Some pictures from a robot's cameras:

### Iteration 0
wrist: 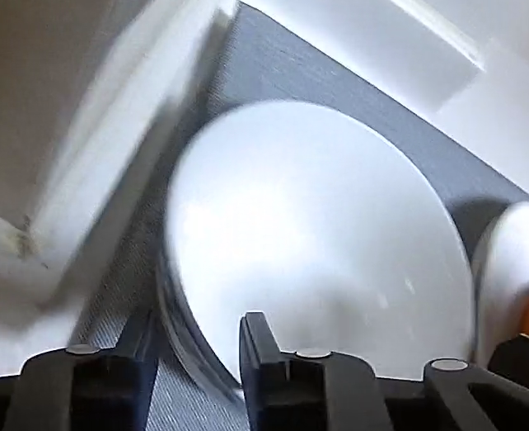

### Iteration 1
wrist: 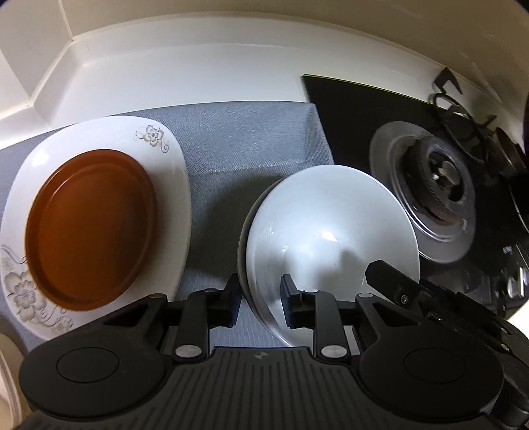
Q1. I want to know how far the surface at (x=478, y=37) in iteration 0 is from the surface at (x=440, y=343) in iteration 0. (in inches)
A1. Approx. 7.6 inches

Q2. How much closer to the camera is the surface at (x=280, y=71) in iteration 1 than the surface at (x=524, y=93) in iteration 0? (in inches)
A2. 5.3 inches

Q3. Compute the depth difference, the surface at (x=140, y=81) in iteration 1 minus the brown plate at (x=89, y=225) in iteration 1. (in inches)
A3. Approx. 2.9 inches

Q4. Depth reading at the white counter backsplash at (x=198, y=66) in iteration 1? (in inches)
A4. Approx. 10.8 inches

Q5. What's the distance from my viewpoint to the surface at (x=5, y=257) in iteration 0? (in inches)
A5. Approx. 5.8 inches

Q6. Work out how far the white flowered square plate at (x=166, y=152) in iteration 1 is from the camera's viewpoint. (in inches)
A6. Approx. 7.8 inches

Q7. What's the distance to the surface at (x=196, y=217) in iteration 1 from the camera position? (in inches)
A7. Approx. 8.4 inches

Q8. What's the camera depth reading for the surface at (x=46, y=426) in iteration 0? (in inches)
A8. Approx. 3.0 inches

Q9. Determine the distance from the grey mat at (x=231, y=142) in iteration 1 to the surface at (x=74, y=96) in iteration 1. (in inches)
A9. Approx. 9.7 inches

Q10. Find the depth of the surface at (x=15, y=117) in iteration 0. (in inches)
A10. Approx. 4.5 inches

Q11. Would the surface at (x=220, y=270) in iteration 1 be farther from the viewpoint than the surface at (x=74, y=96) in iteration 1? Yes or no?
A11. No

